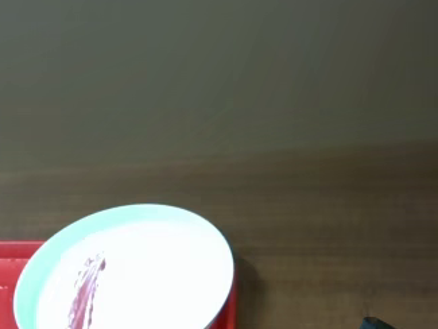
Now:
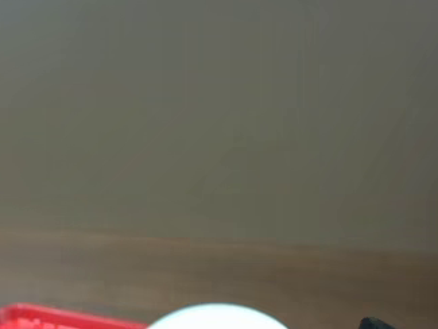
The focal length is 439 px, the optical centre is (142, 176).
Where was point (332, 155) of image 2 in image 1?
[239, 49]
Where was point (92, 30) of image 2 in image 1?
out of view
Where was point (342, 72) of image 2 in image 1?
out of view
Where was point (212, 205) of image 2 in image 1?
[122, 121]
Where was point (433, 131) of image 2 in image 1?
[336, 11]
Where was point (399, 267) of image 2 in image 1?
[314, 159]
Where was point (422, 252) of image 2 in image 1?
[335, 145]
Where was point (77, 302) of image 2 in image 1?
out of view
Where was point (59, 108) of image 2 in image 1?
out of view
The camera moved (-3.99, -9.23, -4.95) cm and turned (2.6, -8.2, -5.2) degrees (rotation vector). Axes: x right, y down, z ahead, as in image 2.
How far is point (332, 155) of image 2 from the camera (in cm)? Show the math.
Match in image 1: (239, 49)
Lens distortion: small
With the camera's turn undone = (239, 49) rotated by (-2.6, 8.2, 5.2) degrees = (317, 78)
Shift in y = 78 - 155 = -77 px
Pixels from centre = 78 - 176 = -98 px
Depth = (focal length · move down - pixels from centre · move ahead) / shift = (439 · (-9.23) - (-98) · (-4.95)) / (-77) = (-4051.97 - 485.1) / (-77) = -4537.07 / (-77) = 58.9 cm
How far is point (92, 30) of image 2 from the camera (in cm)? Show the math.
Match in image 1: out of view, so can't triangulate
Depth ≈ 62.9 cm
